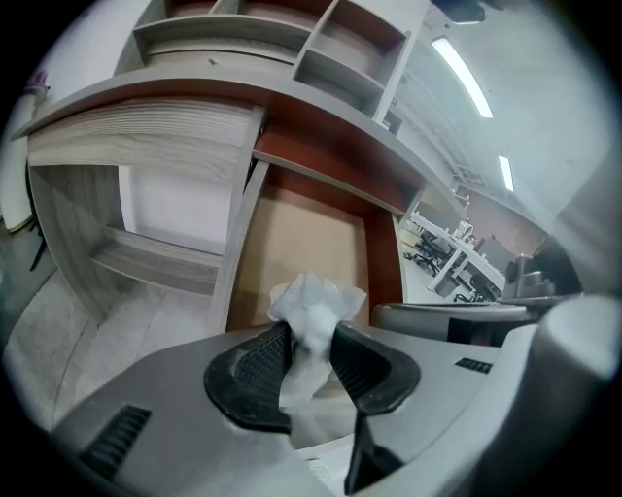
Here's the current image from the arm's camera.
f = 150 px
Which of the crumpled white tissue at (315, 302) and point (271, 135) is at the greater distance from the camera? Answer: Point (271, 135)
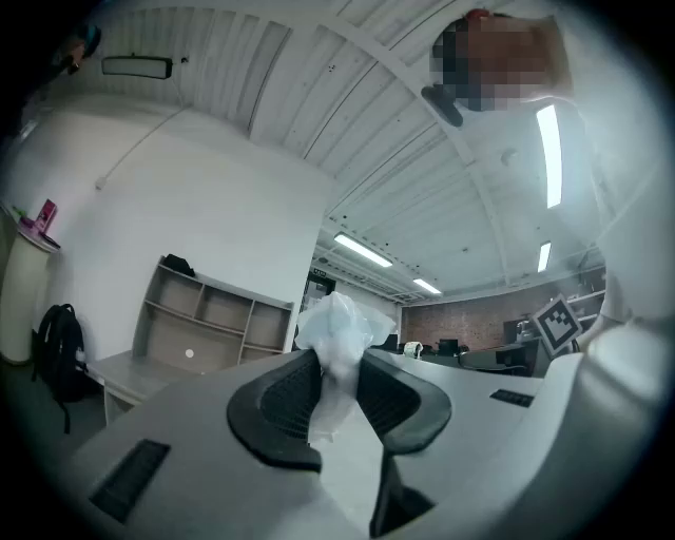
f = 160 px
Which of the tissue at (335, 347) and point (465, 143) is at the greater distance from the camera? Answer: Point (465, 143)
